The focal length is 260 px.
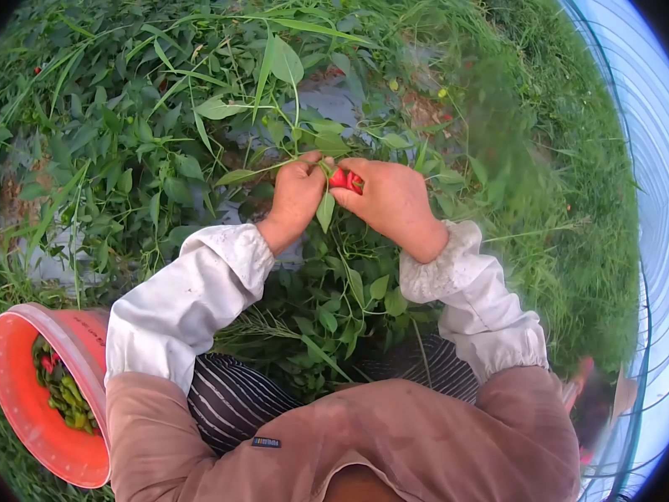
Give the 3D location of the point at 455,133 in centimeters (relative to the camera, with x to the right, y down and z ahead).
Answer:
(41.8, -40.0, 74.8)

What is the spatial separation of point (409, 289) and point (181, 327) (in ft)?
0.828

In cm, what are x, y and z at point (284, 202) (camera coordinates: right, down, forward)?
(-6.2, -6.1, 31.0)

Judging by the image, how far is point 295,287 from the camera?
0.483 metres

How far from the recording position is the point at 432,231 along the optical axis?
10.49 inches

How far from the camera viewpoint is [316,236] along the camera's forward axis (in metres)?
0.394

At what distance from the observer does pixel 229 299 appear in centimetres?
26.4

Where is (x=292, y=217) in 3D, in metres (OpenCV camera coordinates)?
(-0.050, -0.041, 0.306)

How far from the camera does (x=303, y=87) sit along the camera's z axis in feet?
1.847

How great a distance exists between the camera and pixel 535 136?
2.964 ft

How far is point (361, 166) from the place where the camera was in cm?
28.3

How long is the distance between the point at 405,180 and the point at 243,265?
20.2 centimetres

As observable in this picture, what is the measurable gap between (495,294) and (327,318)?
0.756 ft

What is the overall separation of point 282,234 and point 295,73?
195 mm

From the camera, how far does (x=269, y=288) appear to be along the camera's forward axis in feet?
1.660

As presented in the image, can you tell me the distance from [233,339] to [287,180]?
364 millimetres

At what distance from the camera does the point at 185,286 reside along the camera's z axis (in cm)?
23.1

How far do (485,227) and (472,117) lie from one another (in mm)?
380
